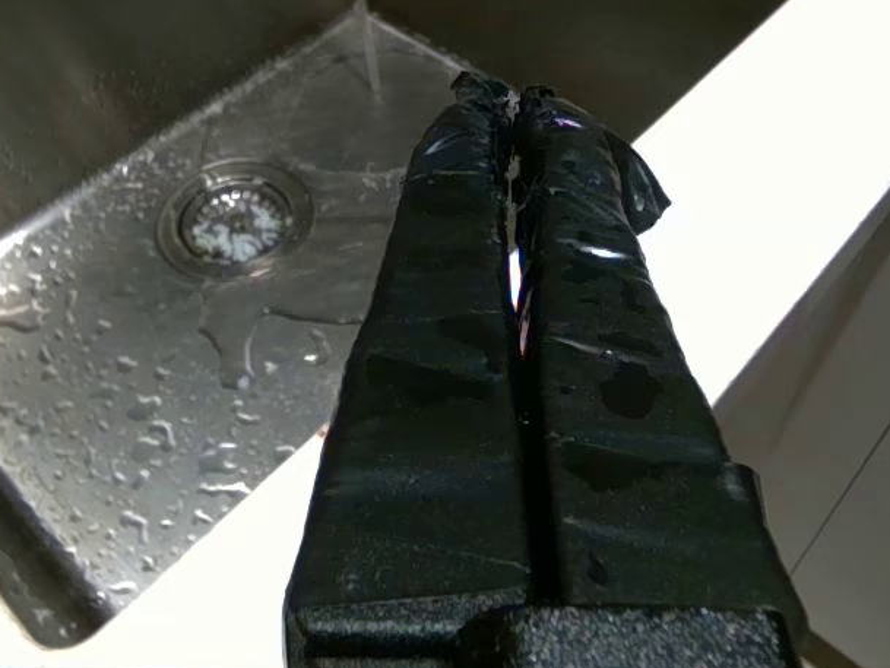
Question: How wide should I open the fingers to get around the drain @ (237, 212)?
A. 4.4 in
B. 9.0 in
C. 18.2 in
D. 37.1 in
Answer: A

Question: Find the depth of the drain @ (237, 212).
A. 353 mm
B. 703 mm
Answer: B

